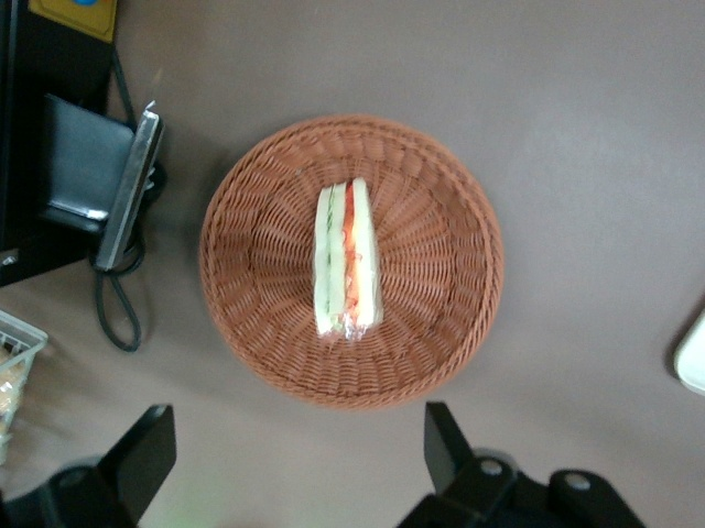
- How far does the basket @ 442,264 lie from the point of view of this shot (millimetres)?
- 445 mm
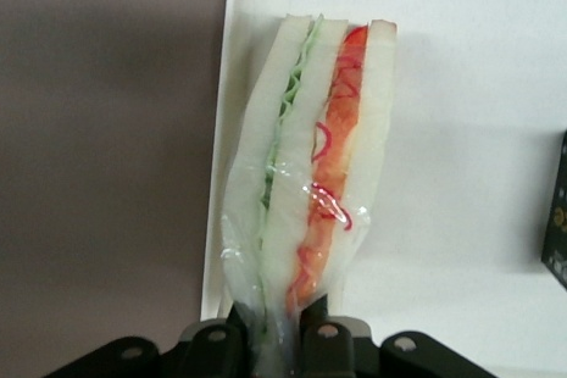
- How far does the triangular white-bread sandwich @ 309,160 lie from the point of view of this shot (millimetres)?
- 138 mm
